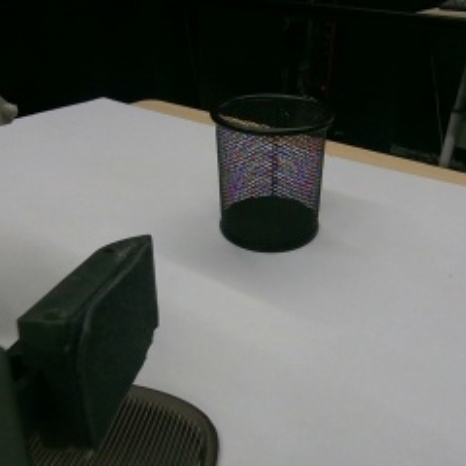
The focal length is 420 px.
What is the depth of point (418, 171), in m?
0.517
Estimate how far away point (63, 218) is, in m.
0.358
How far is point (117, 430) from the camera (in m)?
0.195
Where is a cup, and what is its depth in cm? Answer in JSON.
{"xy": [286, 136], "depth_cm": 27.6}
